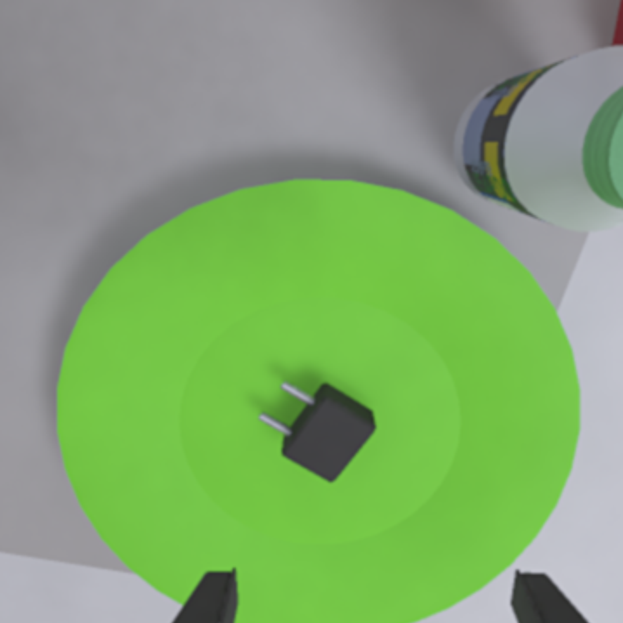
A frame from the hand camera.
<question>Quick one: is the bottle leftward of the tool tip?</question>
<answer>no</answer>
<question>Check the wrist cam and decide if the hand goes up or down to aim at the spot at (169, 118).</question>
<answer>up</answer>
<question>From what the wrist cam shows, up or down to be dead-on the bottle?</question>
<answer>up</answer>
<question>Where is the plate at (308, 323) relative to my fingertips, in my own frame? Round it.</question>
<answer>left by 2 centimeters; up by 2 centimeters; forward by 13 centimeters</answer>
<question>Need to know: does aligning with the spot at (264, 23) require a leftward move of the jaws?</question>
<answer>yes</answer>
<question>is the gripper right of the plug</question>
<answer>yes</answer>
